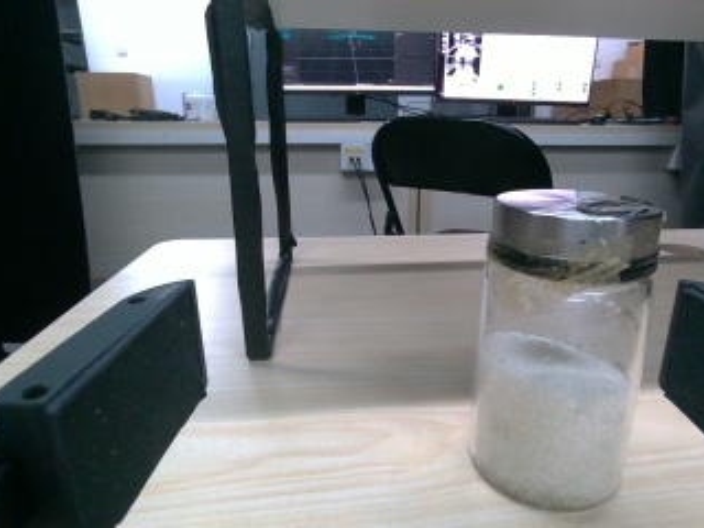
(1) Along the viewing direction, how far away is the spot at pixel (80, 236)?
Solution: 126.6 centimeters.
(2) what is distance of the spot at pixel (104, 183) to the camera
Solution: 152.5 centimeters.
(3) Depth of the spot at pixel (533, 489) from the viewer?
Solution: 18.6 centimeters.
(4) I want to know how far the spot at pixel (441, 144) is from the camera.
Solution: 105.5 centimeters.
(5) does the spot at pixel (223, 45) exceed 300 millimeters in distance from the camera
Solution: Nope.
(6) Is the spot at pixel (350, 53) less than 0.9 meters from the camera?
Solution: Nope.
